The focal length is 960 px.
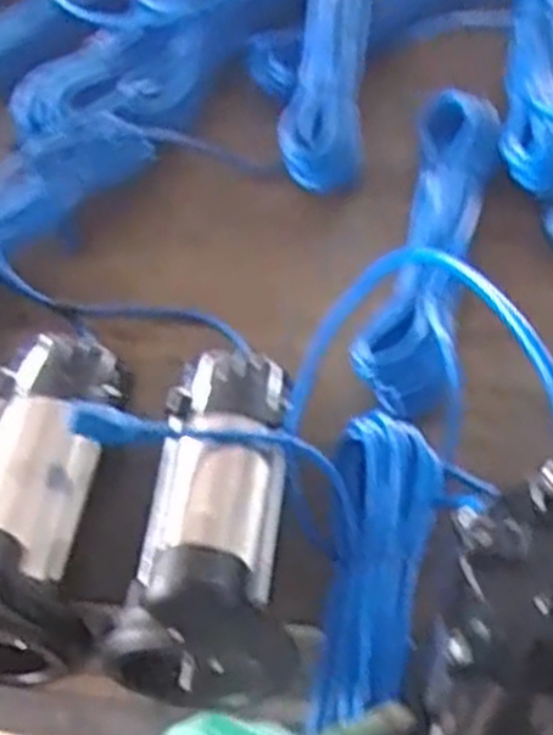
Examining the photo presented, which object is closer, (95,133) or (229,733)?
(229,733)

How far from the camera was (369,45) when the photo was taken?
100.0 centimetres

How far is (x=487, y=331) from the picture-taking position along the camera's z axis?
762mm

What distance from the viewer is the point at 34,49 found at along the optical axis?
39.43 inches

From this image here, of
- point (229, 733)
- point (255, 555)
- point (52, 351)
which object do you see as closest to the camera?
point (229, 733)

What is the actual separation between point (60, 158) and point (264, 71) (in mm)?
242

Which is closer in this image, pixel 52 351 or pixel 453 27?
pixel 52 351

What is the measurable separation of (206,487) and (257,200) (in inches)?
14.87

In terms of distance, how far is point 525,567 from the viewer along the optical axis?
43.2 cm

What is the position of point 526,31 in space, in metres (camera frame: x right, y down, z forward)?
(0.240, -0.320, 0.945)

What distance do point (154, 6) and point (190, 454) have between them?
57.8 cm

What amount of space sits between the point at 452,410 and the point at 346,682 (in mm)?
236

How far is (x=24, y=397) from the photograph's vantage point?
0.687 meters

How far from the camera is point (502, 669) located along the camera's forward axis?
441mm

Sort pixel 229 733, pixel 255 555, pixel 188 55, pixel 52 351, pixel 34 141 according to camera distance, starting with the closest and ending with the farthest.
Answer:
pixel 229 733 → pixel 255 555 → pixel 52 351 → pixel 34 141 → pixel 188 55

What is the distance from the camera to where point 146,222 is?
0.914 metres

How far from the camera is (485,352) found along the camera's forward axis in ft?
2.509

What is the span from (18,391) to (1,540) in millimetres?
175

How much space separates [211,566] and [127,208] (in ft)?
1.542

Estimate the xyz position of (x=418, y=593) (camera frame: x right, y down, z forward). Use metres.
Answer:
(0.095, 0.151, 0.629)

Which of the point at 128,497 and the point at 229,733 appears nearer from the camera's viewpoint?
the point at 229,733

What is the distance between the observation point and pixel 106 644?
1.872 ft

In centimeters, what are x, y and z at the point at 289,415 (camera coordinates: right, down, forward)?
(0.9, 3.4, 65.8)
